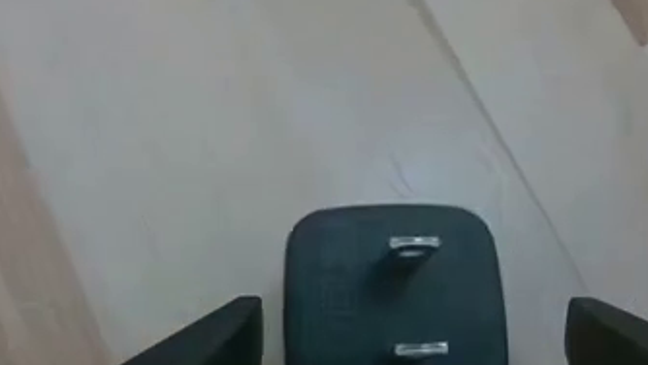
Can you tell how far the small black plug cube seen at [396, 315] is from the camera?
Approx. 86 mm
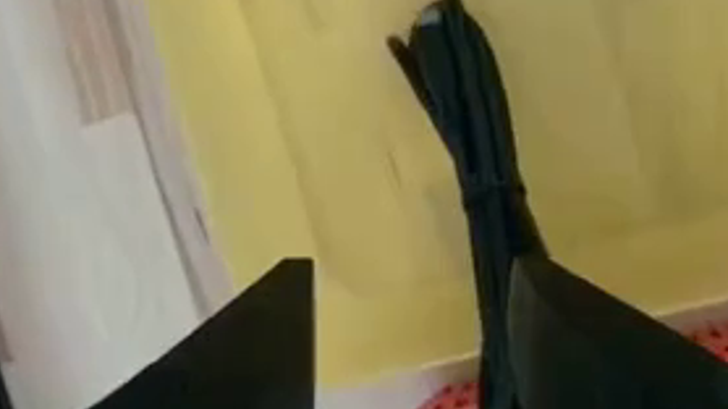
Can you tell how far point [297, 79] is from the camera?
Approx. 310 mm
